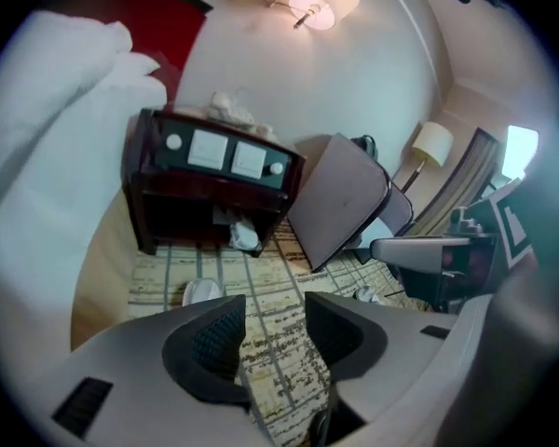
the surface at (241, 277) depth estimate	0.575 m.
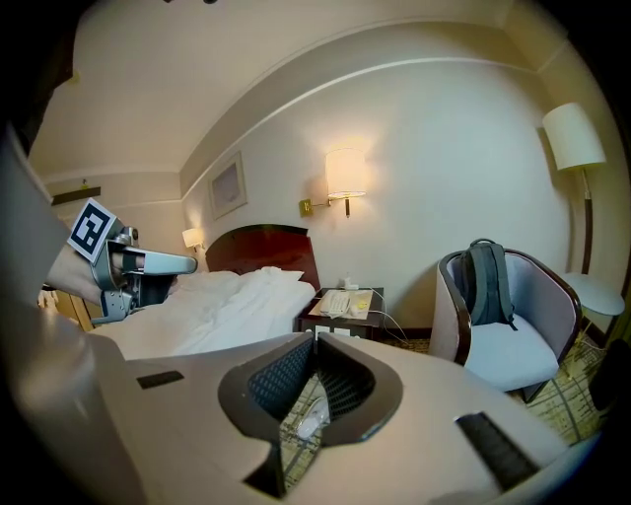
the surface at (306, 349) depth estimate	0.090 m.
